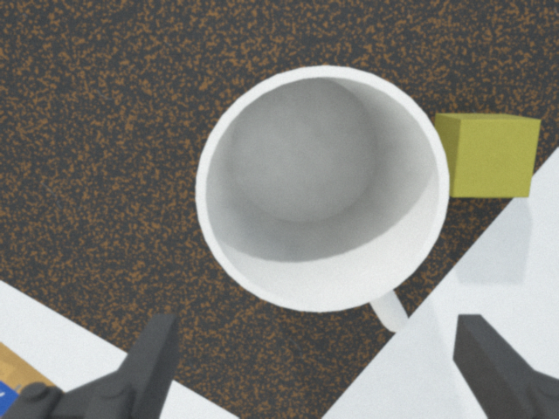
Pixel 438,154 appears at a camera distance of 6 inches.
The cube near 488,153 sits 8 inches from the camera.
The photo places the mug near 323,191 at a depth of 10 inches.
The distance separating pixel 374,157 and the cube near 488,153 is roughly 2 inches.
As far as I can tell, pixel 327,161 is 10 inches from the camera.
The distance from pixel 364,161 to the mug near 323,191 is 1 inch.
From the viewpoint of this photo, pixel 397,305 is 7 inches away.
The real-world distance between pixel 397,305 and pixel 15,32 is approximately 9 inches.
